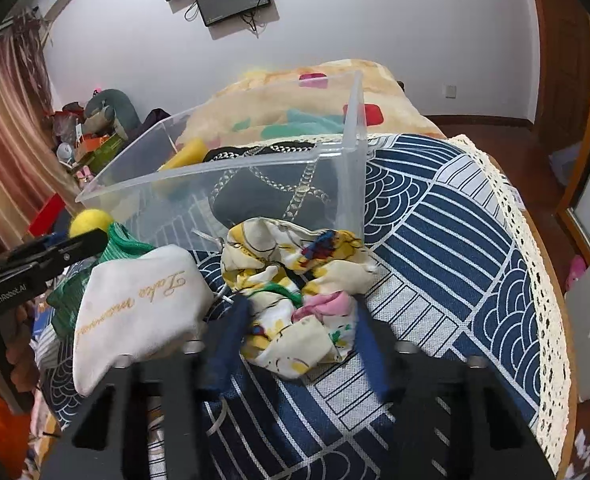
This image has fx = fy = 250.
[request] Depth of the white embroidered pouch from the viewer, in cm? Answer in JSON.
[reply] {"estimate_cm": 10.3}
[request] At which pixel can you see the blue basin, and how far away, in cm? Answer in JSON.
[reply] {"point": null, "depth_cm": null}
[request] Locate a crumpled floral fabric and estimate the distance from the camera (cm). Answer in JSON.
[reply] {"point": [299, 291], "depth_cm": 11.4}
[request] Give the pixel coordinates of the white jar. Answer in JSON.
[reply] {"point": null}
